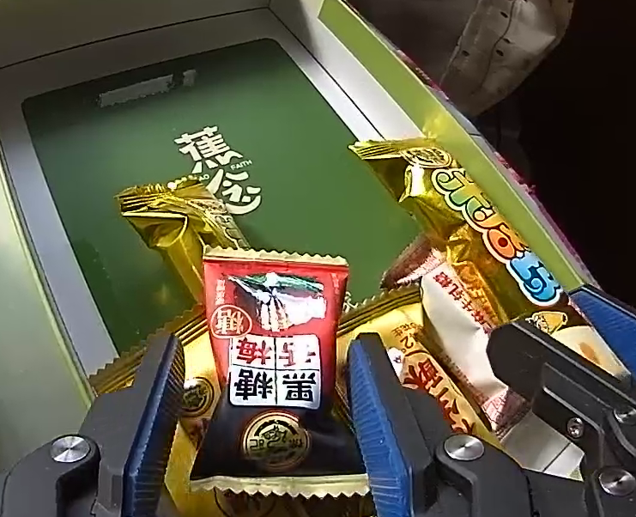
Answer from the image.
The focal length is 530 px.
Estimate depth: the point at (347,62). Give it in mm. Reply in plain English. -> Somewhere near 216mm.
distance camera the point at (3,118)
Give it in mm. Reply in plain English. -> It's roughly 168mm from the lens.
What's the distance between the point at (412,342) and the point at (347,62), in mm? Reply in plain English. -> They're about 127mm apart.
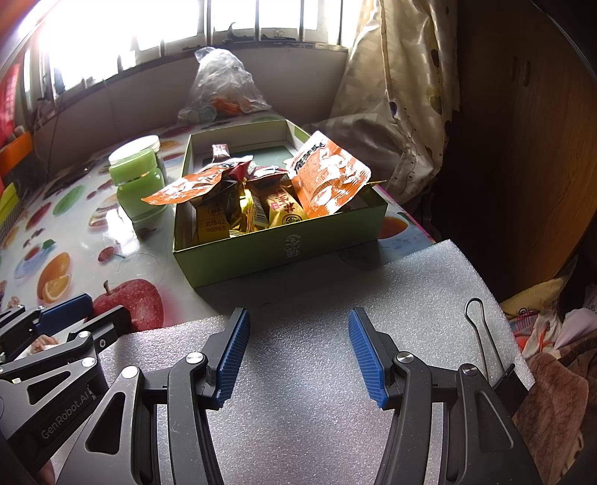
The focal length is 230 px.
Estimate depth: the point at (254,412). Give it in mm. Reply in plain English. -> Somewhere near 93mm.
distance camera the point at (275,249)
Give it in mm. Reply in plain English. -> It's roughly 148mm from the lens.
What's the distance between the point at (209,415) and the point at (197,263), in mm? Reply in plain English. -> They're about 89mm apart.
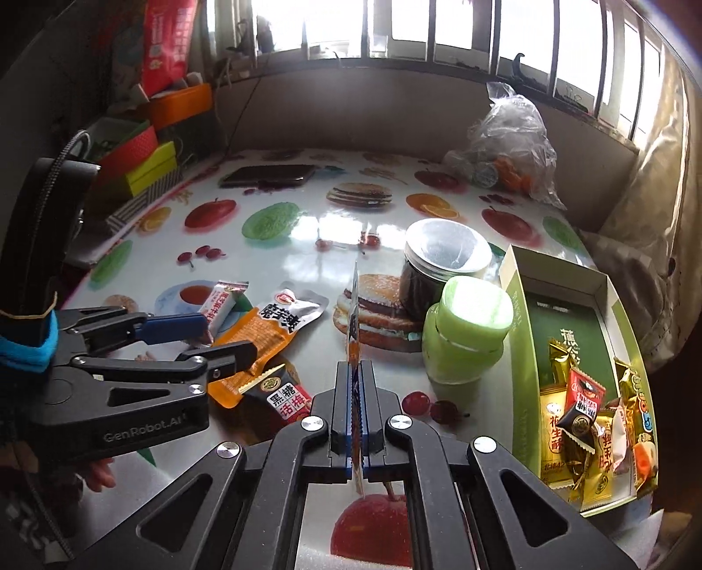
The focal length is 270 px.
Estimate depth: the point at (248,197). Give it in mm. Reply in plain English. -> Somewhere near 381mm.
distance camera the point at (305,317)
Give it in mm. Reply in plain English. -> It's roughly 218mm from the lens.
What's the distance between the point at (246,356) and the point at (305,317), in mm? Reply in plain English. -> They're about 74mm apart.
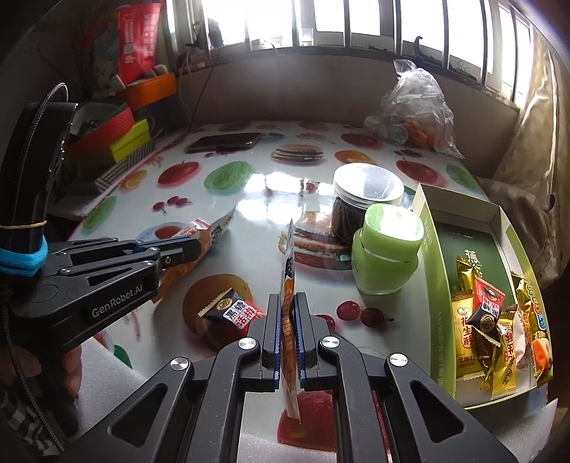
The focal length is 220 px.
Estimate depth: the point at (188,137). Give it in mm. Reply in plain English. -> Somewhere near 518mm.
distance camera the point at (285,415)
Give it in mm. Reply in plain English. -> It's roughly 116mm from the lens.
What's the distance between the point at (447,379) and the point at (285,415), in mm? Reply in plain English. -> They're about 113mm apart.
